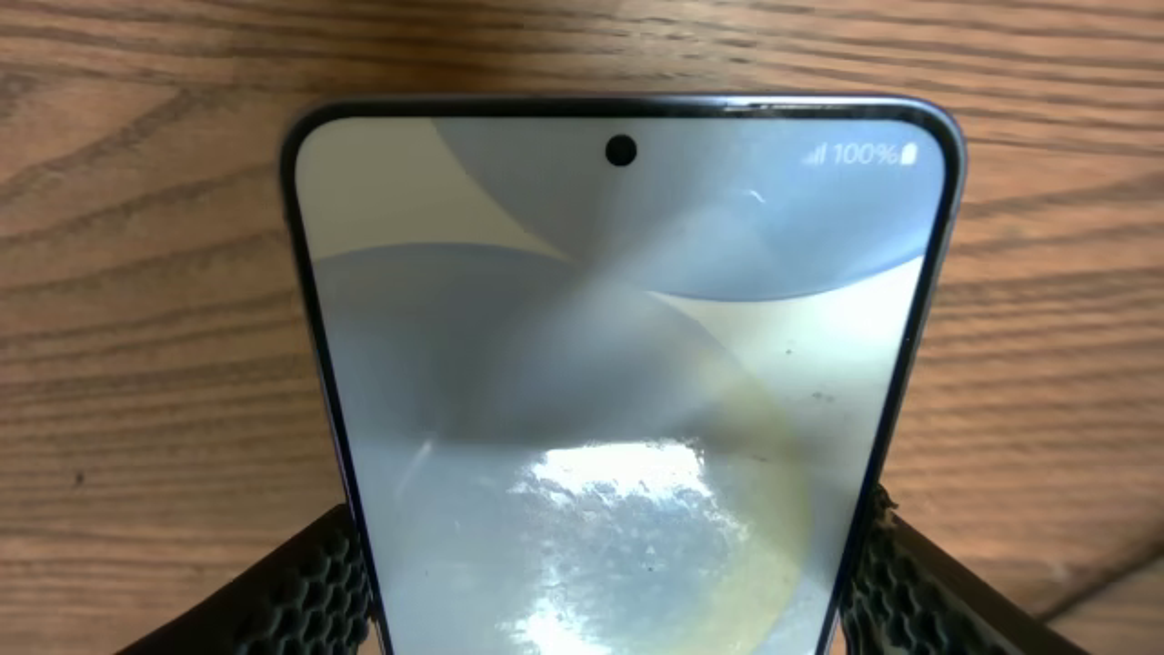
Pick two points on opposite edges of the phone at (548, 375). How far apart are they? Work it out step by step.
Actual size ≈ 7.9 cm
Opposite edges: (321, 375), (906, 375)
Size in the image = 906 − 321 = 585 px
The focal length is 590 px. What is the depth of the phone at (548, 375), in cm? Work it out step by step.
Distance from the camera = focal length × actual size ÷ size in the image = 590 × 7.9 ÷ 585 = 8.0 cm
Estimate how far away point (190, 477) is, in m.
0.161
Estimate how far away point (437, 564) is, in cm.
9.1
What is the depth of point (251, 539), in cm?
17.2
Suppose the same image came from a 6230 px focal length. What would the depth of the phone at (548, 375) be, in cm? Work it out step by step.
Distance from the camera = focal length × actual size ÷ size in the image = 6230 × 7.9 ÷ 585 = 84.1 cm
